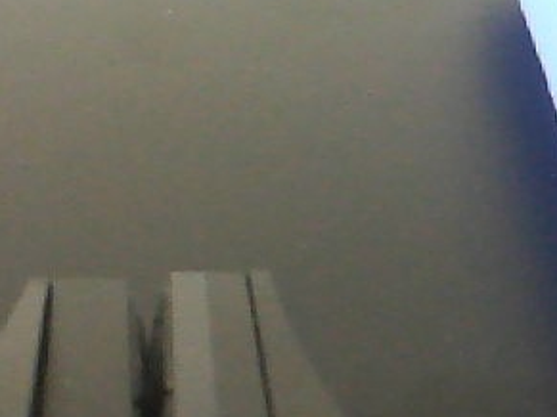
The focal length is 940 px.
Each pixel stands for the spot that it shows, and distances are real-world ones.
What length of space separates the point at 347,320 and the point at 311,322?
0.034ft

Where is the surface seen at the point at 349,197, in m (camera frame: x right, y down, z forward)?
(0.023, -0.004, 0.325)

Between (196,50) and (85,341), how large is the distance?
0.989ft

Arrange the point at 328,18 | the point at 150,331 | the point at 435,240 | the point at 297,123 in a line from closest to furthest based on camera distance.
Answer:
the point at 150,331
the point at 435,240
the point at 297,123
the point at 328,18

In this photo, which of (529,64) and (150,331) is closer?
(150,331)

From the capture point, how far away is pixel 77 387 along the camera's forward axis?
0.09 metres

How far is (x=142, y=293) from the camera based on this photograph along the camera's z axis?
290mm

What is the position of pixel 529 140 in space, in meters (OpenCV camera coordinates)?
(0.087, -0.025, 0.350)

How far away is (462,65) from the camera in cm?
38.3

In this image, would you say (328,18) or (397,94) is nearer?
(397,94)

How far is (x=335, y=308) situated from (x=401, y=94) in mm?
112

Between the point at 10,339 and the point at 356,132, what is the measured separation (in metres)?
0.26

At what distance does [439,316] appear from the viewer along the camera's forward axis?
289 millimetres

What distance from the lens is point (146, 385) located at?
0.09m

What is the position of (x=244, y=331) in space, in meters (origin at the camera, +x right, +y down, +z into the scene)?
(-0.004, 0.013, 0.100)

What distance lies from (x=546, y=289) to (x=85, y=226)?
14.2cm

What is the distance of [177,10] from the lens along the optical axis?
41.3cm

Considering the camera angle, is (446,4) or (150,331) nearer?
(150,331)

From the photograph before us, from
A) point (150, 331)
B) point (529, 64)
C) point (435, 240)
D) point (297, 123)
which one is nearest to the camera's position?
point (150, 331)

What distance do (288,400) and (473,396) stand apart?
0.19 meters

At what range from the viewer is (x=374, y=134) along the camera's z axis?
1.150ft

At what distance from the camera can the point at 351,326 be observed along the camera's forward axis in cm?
28.5

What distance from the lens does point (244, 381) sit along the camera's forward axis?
0.09 metres
